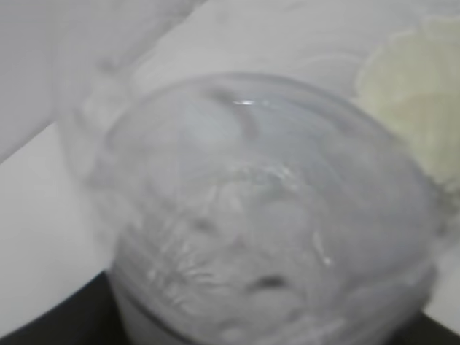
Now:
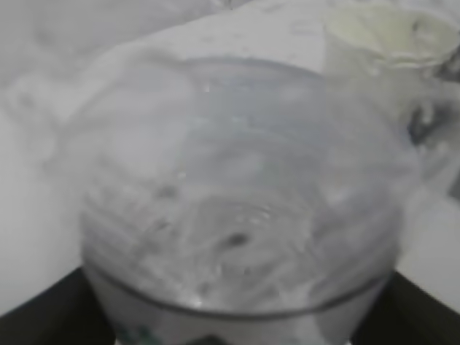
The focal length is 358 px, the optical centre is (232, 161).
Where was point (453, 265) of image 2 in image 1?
[441, 278]
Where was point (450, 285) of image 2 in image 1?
[436, 297]
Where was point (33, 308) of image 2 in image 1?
on the gripper
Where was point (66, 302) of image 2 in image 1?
on the gripper
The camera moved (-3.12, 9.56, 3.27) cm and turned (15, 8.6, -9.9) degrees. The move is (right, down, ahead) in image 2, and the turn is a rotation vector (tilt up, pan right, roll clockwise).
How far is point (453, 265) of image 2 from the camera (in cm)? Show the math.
In image 1: (441, 278)
Lens distortion: small
Corrected for the turn = (441, 278) rotated by (-15, -8.6, 9.9) degrees = (365, 414)
Shift in y = 414 − 265 = 149 px
Pixels from centre = 414 − 161 = 253 px
Depth = (focal length × move down − pixels from centre × move ahead) ÷ shift = (358 × 9.56 − 253 × 3.27) ÷ 149 = (3422.48 − 827.31) ÷ 149 = 2595.17 ÷ 149 = 17.4 cm
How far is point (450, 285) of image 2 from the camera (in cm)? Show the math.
In image 1: (436, 297)
Lens distortion: small
Corrected for the turn = (436, 297) rotated by (-15, -8.6, 9.9) degrees = (359, 437)
Shift in y = 437 − 285 = 152 px
Pixels from centre = 437 − 161 = 276 px
Depth = (focal length × move down − pixels from centre × move ahead) ÷ shift = (358 × 9.56 − 276 × 3.27) ÷ 152 = (3422.48 − 902.52) ÷ 152 = 2519.96 ÷ 152 = 16.6 cm
